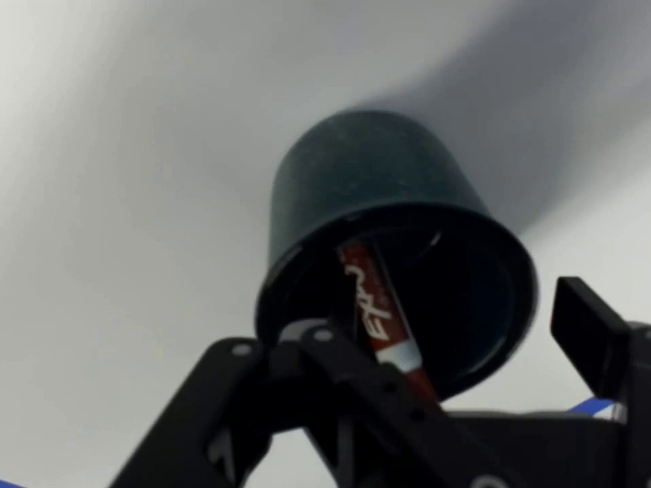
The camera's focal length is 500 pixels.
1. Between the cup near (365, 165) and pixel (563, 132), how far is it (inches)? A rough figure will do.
5 in
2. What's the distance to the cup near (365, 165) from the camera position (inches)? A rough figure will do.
7 in
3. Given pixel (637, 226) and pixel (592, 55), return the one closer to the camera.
pixel (592, 55)
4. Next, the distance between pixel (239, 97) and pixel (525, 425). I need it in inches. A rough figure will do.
7 in
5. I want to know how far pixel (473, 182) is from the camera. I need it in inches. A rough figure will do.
10 in
